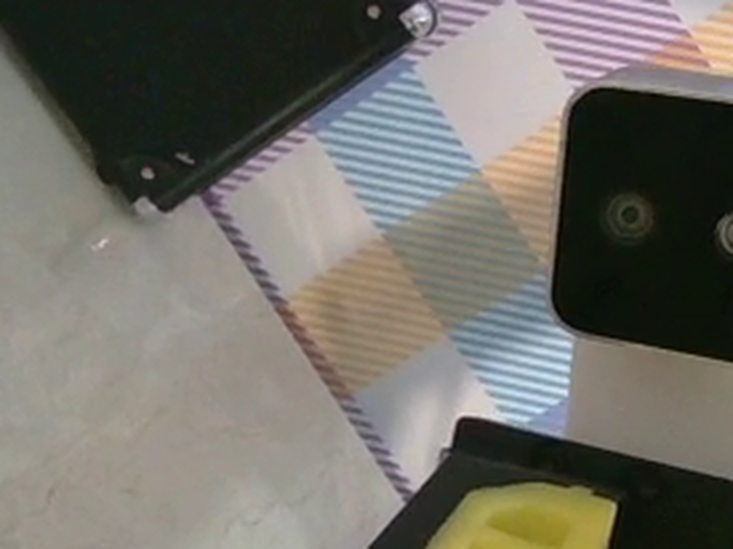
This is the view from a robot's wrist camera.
1. Say whether the surface at (123, 35) sits closer to the lens than the surface at (467, 51) does. Return a boolean.
True
2. Estimate the real-world distance between the surface at (467, 51) and the surface at (630, 369). Tell me briefly.
Around 23.4 inches, point to point.
3. Find the real distance, not the image one, between the surface at (123, 35) and the surface at (582, 246). Answer in a sentence.
I get 18.9 inches.
